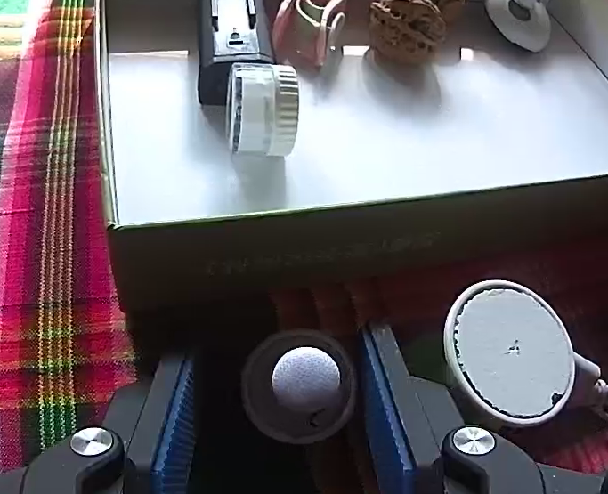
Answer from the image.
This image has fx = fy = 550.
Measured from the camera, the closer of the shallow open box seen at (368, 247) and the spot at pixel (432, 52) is the shallow open box seen at (368, 247).
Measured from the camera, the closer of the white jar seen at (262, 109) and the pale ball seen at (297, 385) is the pale ball.
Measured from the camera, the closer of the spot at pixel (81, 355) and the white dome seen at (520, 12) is the spot at pixel (81, 355).
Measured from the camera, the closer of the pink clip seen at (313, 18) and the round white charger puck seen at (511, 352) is the round white charger puck.
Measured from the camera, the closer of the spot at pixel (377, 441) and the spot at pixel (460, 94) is the spot at pixel (377, 441).
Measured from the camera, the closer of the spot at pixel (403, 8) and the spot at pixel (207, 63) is the spot at pixel (207, 63).
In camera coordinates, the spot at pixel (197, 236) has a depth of 111 millimetres.
